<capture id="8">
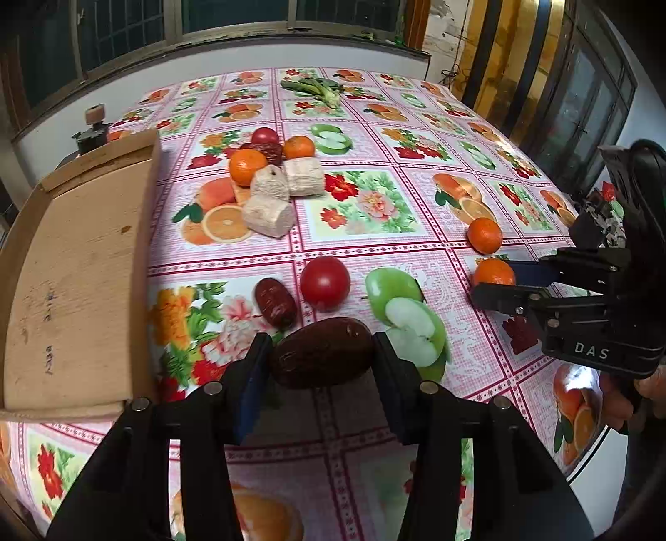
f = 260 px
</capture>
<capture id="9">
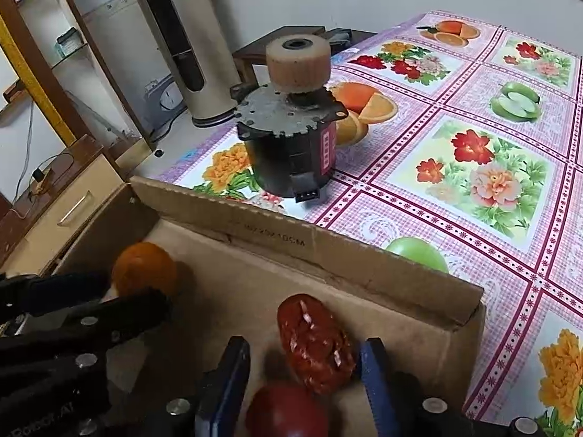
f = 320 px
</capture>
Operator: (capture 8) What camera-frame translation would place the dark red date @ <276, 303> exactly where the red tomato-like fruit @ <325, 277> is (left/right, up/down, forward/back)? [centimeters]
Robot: right: 2.6 cm, then up: 1.4 cm, then forward: 0.4 cm
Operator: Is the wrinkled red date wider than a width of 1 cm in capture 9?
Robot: yes
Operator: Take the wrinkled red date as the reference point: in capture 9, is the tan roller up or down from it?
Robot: up
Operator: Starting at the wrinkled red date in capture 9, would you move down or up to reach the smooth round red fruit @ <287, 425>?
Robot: down
